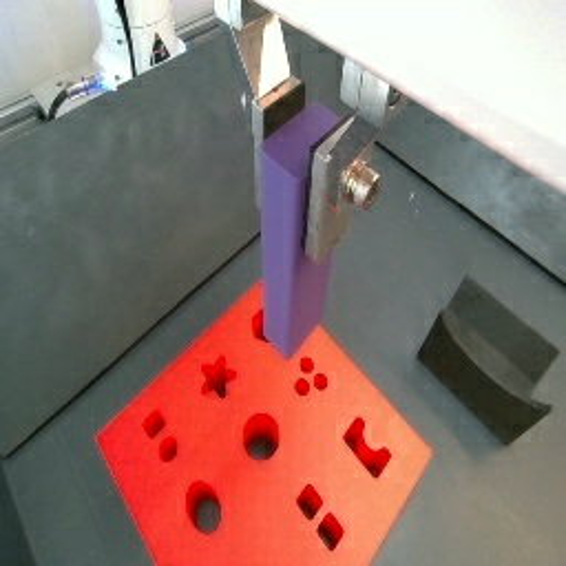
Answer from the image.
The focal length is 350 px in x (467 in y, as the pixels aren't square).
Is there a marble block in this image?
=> no
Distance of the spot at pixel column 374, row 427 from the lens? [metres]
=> 0.339 meters
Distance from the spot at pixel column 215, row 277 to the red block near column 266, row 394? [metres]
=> 0.177 meters
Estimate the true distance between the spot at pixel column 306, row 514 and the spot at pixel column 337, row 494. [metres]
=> 0.044 meters
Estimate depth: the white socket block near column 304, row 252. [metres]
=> I can't see the white socket block here.
